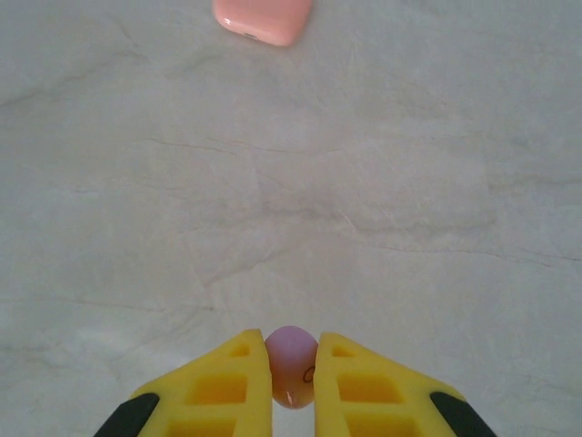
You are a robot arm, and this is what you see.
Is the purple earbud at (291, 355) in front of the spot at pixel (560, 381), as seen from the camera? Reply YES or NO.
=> YES.
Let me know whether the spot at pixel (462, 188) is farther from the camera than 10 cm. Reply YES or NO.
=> YES.
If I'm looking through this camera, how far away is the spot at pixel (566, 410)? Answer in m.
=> Close to 0.239 m.
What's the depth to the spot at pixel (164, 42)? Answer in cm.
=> The spot at pixel (164, 42) sits about 24.5 cm away.
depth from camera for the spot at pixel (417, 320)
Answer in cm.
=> The depth is 24.3 cm.
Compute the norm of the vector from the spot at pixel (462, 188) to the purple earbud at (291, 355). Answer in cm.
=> Somewhere around 19.9 cm.
